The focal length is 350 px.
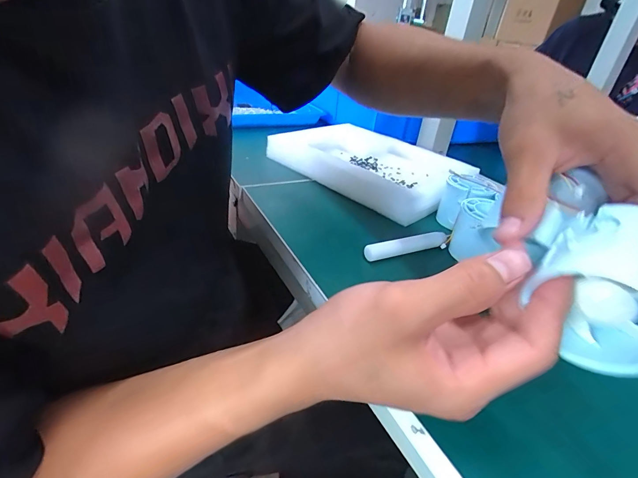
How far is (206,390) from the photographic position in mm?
189

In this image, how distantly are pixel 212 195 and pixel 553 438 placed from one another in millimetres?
302

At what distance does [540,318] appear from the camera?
149 millimetres

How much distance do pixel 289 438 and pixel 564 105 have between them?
37.9cm

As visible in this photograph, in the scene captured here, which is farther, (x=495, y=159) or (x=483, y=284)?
(x=495, y=159)

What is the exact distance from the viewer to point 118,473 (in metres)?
0.186

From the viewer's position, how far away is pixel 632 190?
6.84 inches

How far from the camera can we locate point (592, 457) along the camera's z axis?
0.195 meters

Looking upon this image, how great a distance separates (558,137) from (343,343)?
0.519 feet

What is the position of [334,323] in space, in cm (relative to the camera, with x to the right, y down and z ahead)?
(0.7, 4.0, 16.5)

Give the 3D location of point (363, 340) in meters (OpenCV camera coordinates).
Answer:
(0.020, 0.045, 0.155)

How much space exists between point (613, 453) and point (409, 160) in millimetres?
411

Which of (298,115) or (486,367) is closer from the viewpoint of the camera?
(486,367)

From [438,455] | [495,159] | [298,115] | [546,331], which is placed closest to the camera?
[546,331]

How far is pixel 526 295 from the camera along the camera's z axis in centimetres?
16.0

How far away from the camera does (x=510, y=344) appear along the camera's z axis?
0.502 feet

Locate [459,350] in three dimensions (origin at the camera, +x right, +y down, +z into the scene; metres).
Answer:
(0.063, 0.050, 0.158)

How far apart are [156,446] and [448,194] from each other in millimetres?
358

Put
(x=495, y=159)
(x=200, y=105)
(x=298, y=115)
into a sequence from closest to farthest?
(x=200, y=105)
(x=495, y=159)
(x=298, y=115)

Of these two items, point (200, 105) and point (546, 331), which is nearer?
point (546, 331)

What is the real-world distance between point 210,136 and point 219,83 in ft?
0.133

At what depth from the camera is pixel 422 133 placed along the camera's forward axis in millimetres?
619

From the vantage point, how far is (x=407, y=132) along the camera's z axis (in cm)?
64.1
